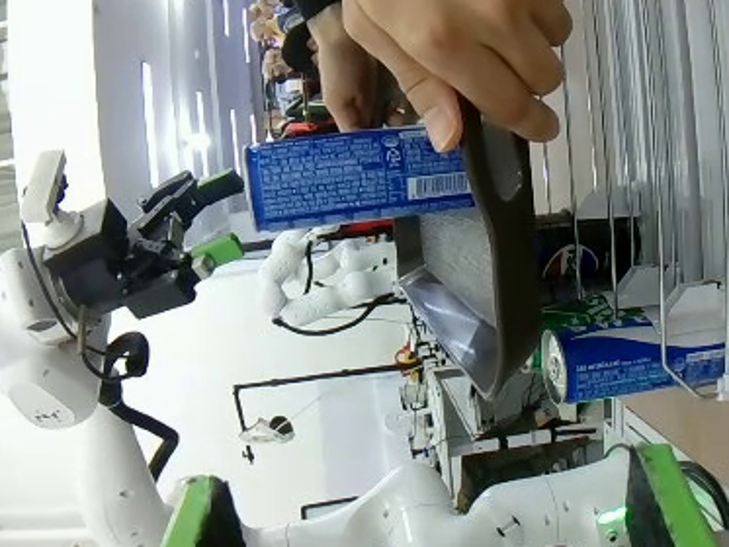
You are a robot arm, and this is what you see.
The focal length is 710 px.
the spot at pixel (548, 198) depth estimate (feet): 3
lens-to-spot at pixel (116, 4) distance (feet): 16
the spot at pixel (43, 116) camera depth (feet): 15
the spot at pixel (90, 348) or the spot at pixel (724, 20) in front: spot at pixel (724, 20)
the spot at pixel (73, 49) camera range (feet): 15
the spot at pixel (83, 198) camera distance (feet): 15
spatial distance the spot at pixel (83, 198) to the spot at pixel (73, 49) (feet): 3
